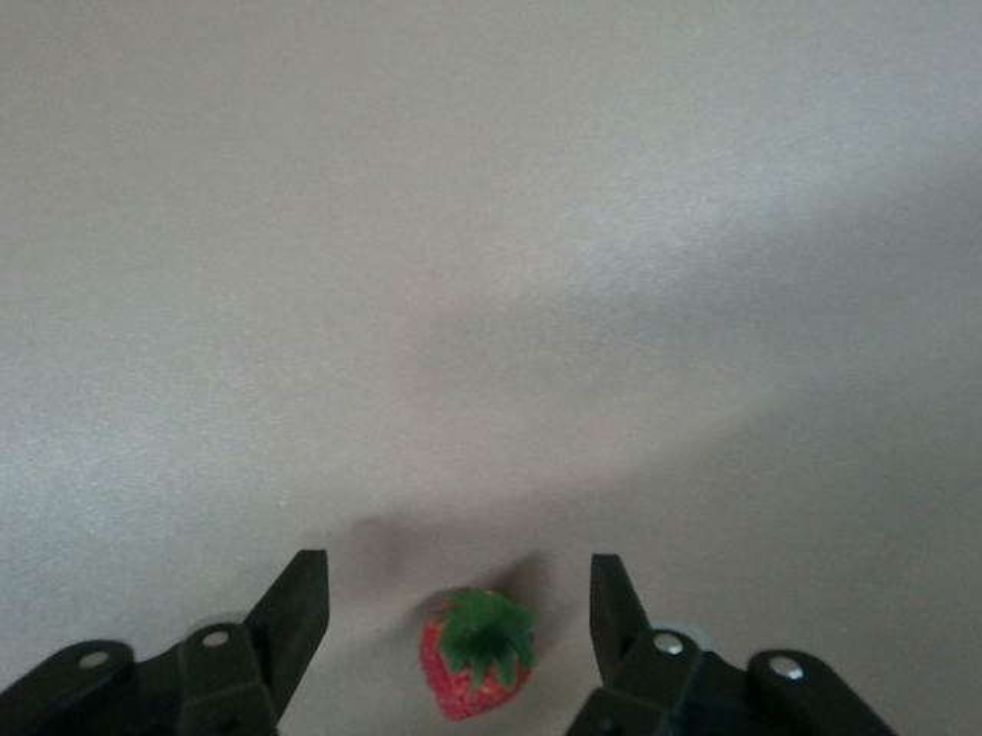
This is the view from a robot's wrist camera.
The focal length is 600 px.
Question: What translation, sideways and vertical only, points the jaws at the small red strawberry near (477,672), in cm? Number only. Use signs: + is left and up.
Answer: [-0.6, -1.3]

